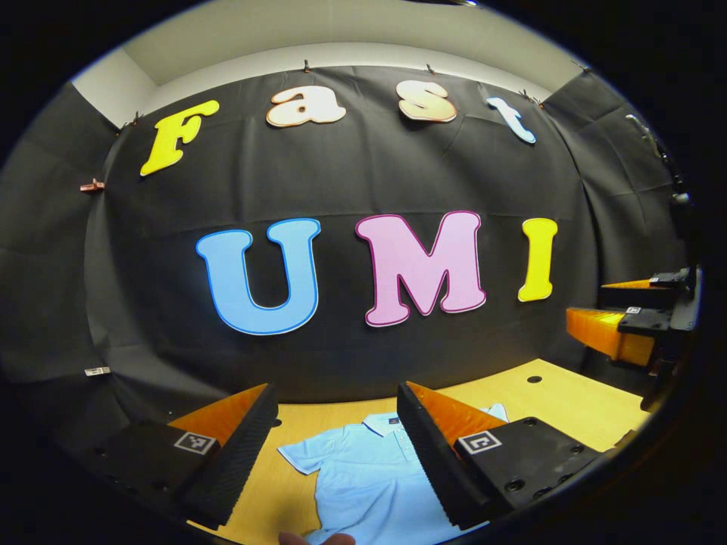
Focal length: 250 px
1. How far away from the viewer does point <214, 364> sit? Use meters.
0.577
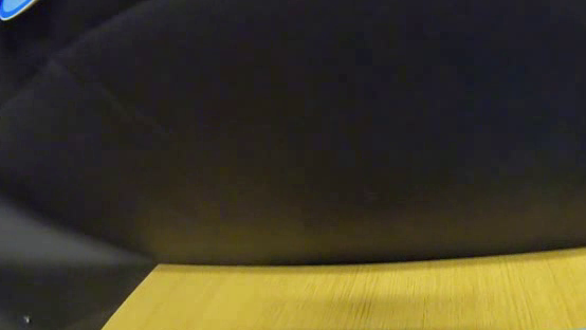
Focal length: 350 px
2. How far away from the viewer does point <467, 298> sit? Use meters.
0.202
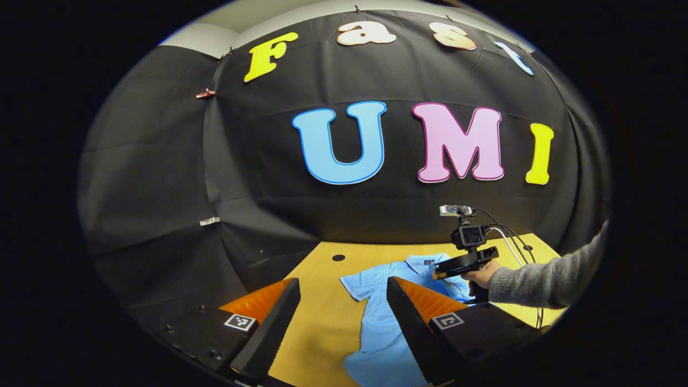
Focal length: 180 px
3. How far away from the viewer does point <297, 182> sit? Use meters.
0.690
